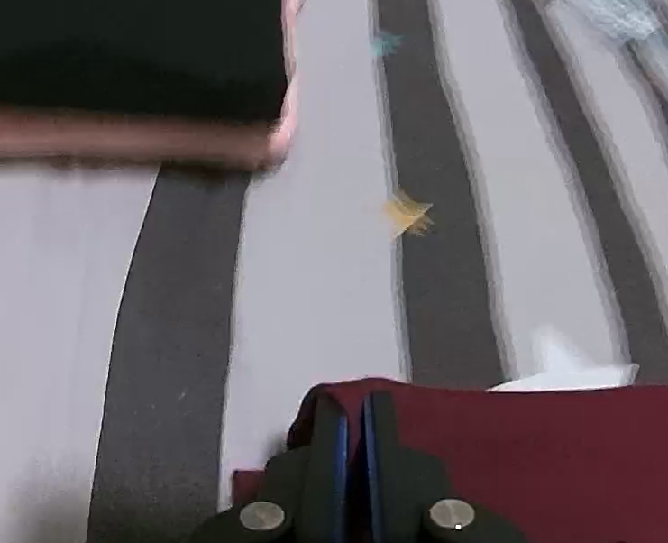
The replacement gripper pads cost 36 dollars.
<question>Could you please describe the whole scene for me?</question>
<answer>A striped grey and white fabric surface fills most of the view, with a dark item with a pinkish edge at the upper left and dark red material at the lower right. A small yellowish item and a small teal item lie on the stripes, and something white peeks out behind the red material. The dark jaws of a gripper are at the bottom.</answer>
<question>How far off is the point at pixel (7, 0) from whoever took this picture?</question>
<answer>about 18.9 centimetres</answer>
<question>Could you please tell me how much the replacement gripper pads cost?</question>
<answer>They cost 36 dollars.</answer>
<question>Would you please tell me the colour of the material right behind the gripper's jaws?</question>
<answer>It is dark red, close to maroon.</answer>
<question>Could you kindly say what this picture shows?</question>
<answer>It shows a gripper's view of a striped fabric surface with dark red material, a dark item with a pinkish edge and a few small items on it.</answer>
